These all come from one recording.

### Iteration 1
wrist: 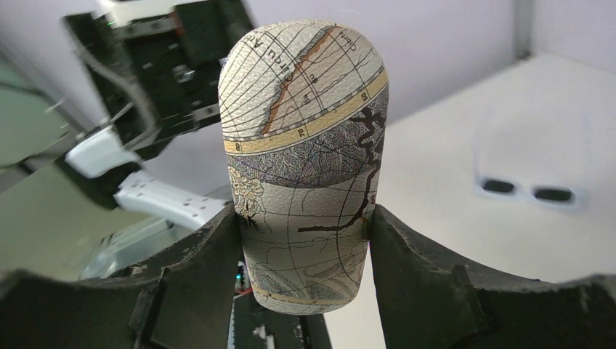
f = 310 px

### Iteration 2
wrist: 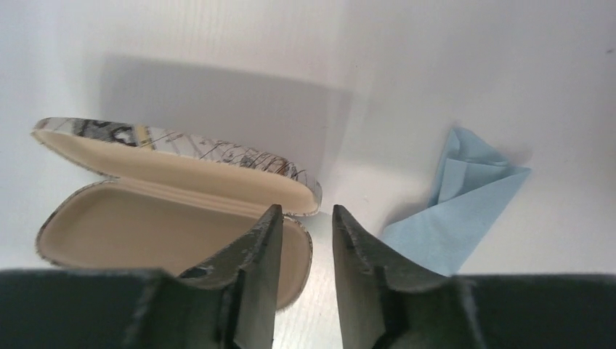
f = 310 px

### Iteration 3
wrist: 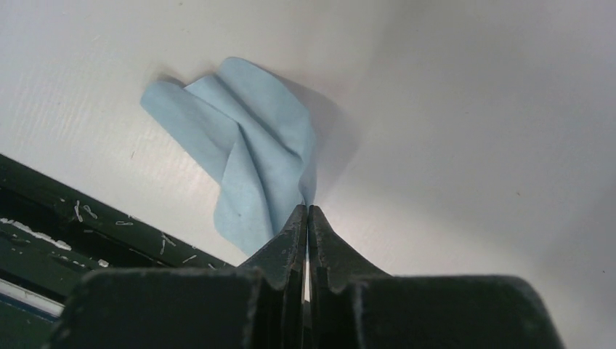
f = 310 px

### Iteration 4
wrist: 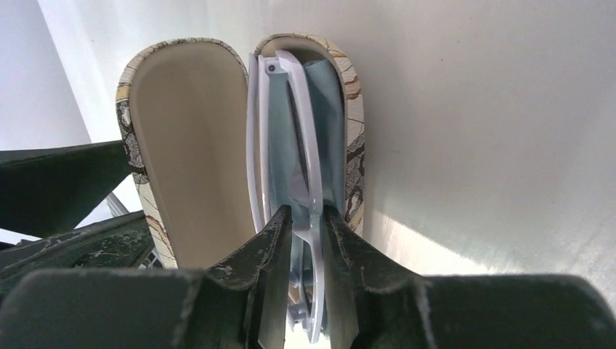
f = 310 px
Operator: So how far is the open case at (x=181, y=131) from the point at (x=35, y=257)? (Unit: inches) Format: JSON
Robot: {"estimate_in": 3}
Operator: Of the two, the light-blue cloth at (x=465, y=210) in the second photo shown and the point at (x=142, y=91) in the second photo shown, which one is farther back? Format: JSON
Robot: {"estimate": "point at (x=142, y=91) in the second photo shown"}
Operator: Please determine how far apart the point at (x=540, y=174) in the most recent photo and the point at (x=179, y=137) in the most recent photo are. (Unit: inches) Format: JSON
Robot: {"estimate_in": 5}
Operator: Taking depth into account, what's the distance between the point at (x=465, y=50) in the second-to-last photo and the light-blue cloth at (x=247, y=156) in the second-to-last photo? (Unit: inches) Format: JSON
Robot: {"estimate_in": 6}
